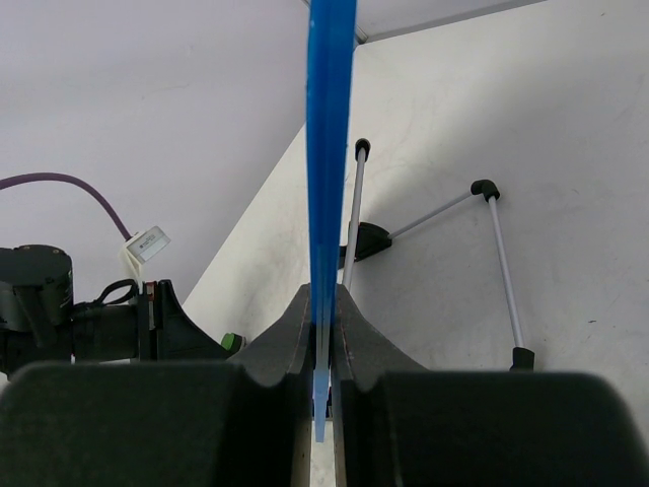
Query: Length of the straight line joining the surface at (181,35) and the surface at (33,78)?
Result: Roughly 228 millimeters
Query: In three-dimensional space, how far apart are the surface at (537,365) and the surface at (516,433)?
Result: Roughly 215 millimeters
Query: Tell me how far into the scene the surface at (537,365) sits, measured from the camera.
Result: Roughly 213 millimeters
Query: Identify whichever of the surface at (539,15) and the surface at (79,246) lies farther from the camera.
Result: The surface at (79,246)
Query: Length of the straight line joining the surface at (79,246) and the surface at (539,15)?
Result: Roughly 735 millimeters
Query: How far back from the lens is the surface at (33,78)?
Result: Roughly 586 millimeters
